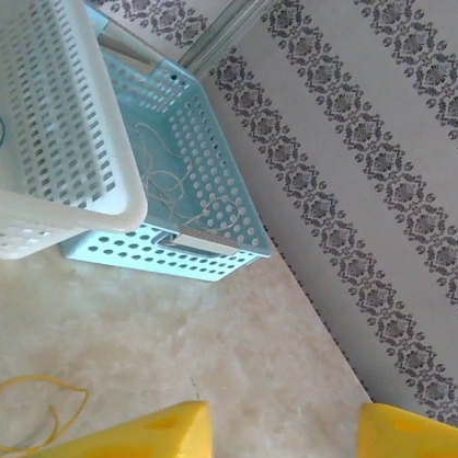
(1) Should the gripper translate right or left in the image frame to increase separation from the light blue plastic basket at x=180, y=229? Return JSON.
Solution: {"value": "right"}
(2) For a robot that picked up the light blue plastic basket at x=180, y=229, which way would it carry it to reach the white basket at x=63, y=178, left or right in the frame? Return JSON.
Solution: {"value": "left"}
